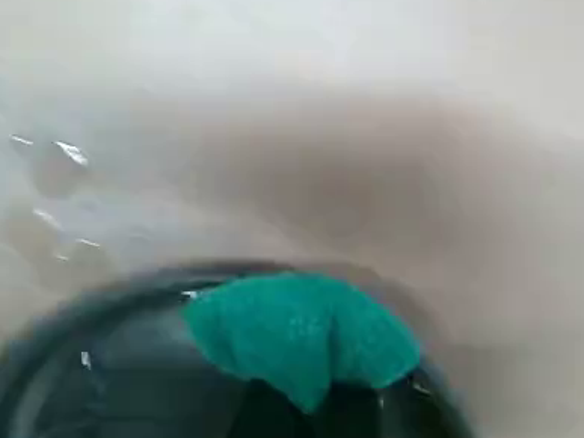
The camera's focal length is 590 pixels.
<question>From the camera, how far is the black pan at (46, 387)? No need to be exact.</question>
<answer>approx. 20cm</answer>
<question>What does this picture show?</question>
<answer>A blurry close-up shows a green cloth-like item at the rim of a dark, rounded object, against a pale surface with wet-looking spots.</answer>
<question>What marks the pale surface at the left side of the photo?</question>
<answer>It has a few shiny, wet-looking spots that catch the light.</answer>
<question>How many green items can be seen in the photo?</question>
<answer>Just one</answer>
